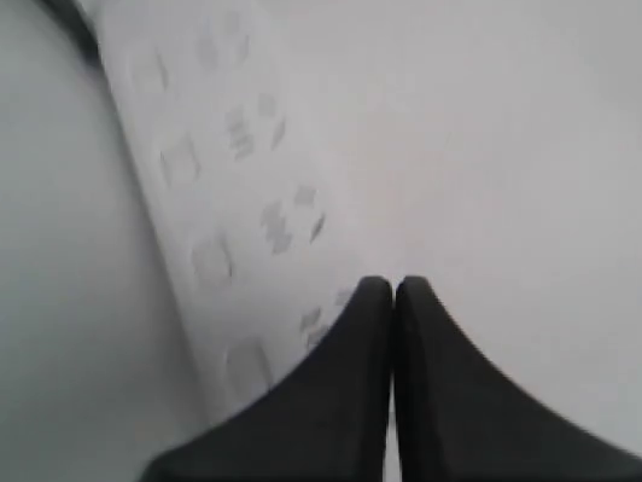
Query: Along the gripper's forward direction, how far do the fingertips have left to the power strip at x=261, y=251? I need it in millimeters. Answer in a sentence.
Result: To be level with the power strip at x=261, y=251, the gripper must still advance 111 millimeters.
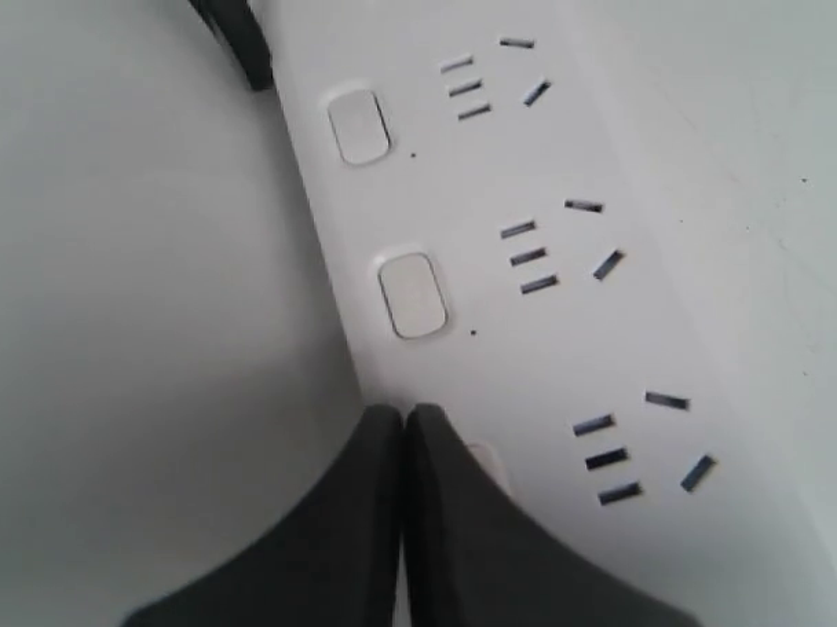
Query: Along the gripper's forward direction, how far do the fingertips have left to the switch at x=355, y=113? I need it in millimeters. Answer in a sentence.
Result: To be level with the switch at x=355, y=113, the gripper must still advance 53 millimeters.
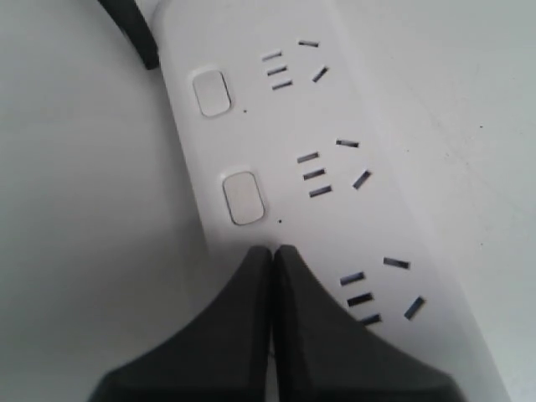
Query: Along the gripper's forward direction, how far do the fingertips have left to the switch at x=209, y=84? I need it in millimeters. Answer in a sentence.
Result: To be level with the switch at x=209, y=84, the gripper must still advance 47 millimeters.
